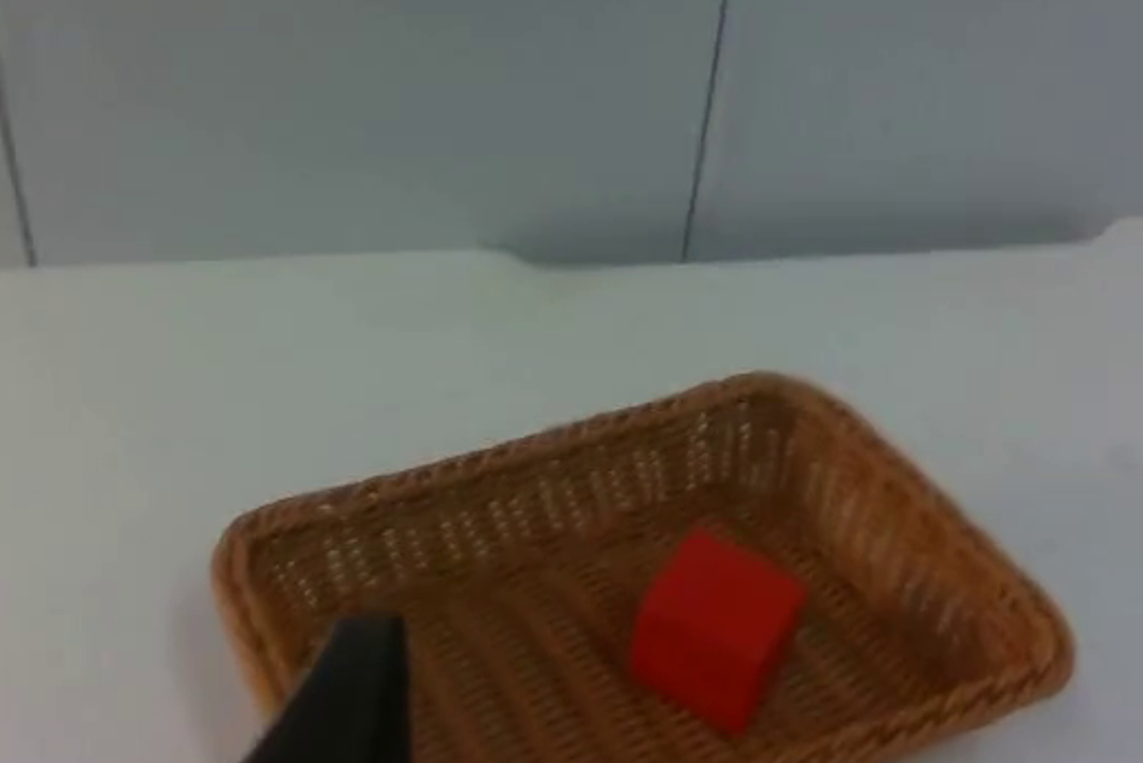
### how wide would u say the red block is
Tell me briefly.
The red block: about 6 cm.

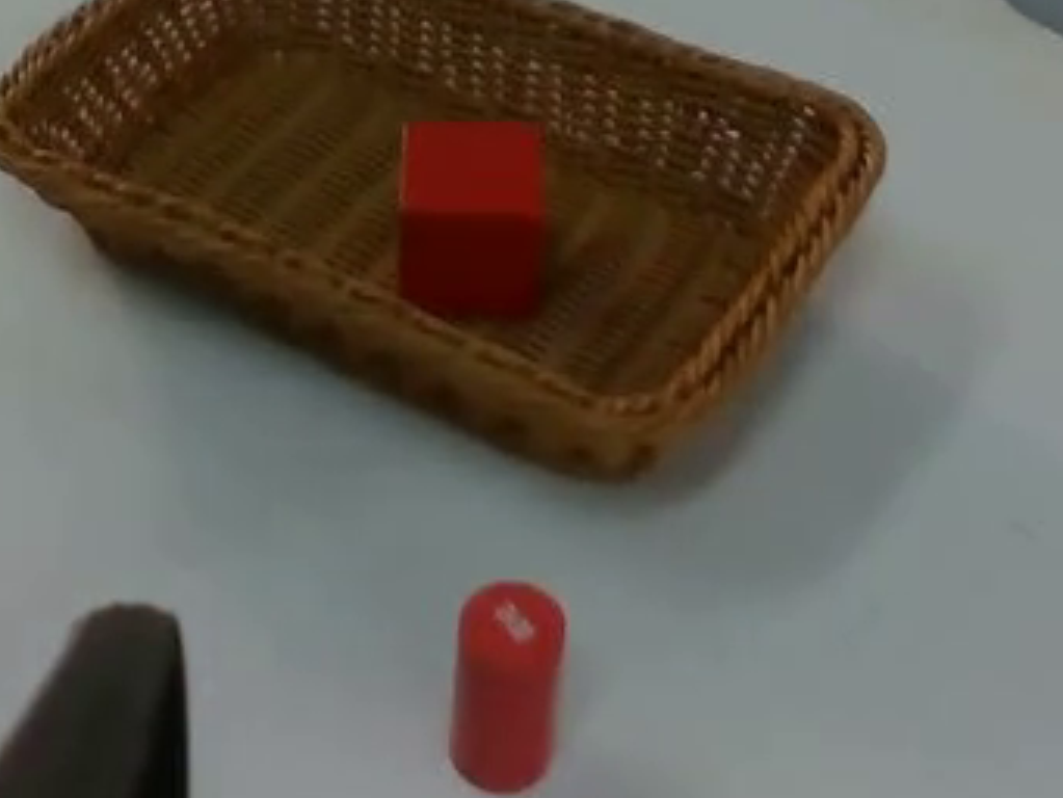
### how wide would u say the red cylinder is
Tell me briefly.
The red cylinder: about 3 cm.

